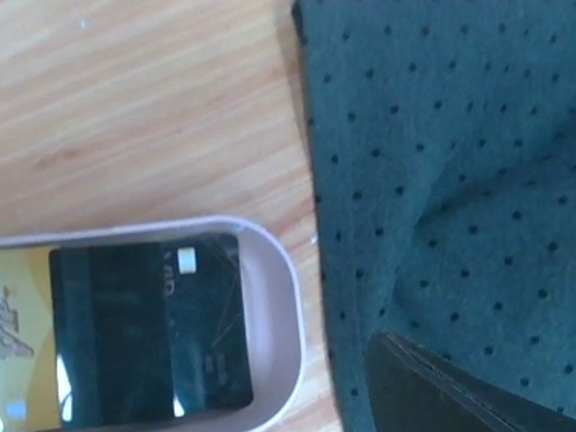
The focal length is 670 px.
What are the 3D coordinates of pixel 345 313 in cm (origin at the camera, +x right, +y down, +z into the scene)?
(2.8, 5.1, 35.1)

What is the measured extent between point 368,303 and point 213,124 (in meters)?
0.121

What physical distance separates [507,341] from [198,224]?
0.165 metres

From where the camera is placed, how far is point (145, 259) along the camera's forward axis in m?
0.311

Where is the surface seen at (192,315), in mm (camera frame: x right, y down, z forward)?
(-47, 48, 320)

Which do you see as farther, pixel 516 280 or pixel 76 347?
pixel 516 280

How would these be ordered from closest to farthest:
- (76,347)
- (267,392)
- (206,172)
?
(76,347) < (267,392) < (206,172)

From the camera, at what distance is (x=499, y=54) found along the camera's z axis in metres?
0.376

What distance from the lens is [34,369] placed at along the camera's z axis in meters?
0.292

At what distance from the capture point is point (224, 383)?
32.5cm

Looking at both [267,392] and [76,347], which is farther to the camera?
[267,392]

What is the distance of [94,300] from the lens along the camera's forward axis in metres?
0.302

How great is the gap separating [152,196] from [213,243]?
40mm

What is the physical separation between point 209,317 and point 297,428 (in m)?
0.081

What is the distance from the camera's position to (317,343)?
1.178 ft

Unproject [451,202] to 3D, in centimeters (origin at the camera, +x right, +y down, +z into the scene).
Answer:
(8.5, -0.6, 37.8)

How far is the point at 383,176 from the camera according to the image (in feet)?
1.152

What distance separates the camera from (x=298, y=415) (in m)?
0.352

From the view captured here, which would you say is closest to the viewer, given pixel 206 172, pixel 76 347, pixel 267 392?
pixel 76 347

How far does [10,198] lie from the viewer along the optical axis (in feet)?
1.019

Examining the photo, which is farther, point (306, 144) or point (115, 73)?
point (306, 144)

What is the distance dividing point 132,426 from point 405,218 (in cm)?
16.8

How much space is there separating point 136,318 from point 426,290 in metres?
0.153
